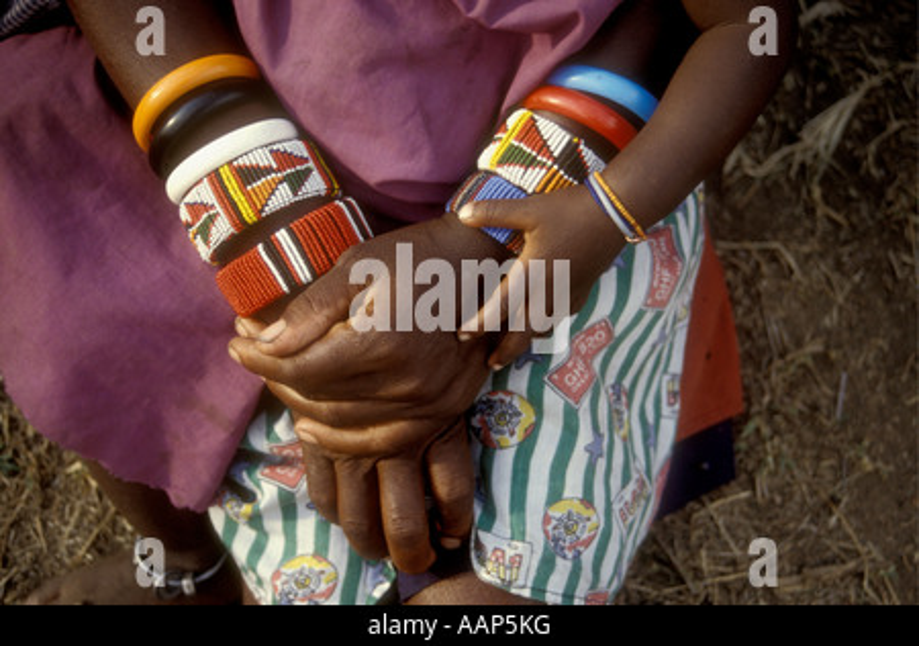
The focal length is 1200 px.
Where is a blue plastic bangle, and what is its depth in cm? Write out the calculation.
Pixel: (607, 88)
Endpoints: (556, 70), (656, 105)
Apparent size = √((656 - 556)² + (105 - 70)²) = 106 px
Physical size ≈ 5.4 cm
Distance from the camera = focal length · physical size / apparent size = 1200 · 5.4 / 106 = 61.1 cm
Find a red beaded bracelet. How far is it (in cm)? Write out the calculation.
Pixel: (293, 256)
Endpoints: (225, 297), (362, 213)
Apparent size = √((362 - 225)² + (297 - 213)²) = 161 px
Physical size ≈ 8.1 cm
Distance from the camera = focal length · physical size / apparent size = 1200 · 8.1 / 161 = 60.4 cm
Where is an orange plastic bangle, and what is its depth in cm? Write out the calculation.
Pixel: (184, 86)
Endpoints: (133, 121), (244, 56)
Apparent size = √((244 - 133)² + (121 - 56)²) = 129 px
Physical size ≈ 6.5 cm
Distance from the camera = focal length · physical size / apparent size = 1200 · 6.5 / 129 = 60.5 cm
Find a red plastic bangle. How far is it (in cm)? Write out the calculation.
Pixel: (583, 113)
Endpoints: (534, 93), (634, 135)
Apparent size = √((634 - 534)² + (135 - 93)²) = 108 px
Physical size ≈ 5.6 cm
Distance from the camera = focal length · physical size / apparent size = 1200 · 5.6 / 108 = 62.2 cm
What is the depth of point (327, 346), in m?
0.601
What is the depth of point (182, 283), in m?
0.647
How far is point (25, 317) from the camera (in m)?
0.637
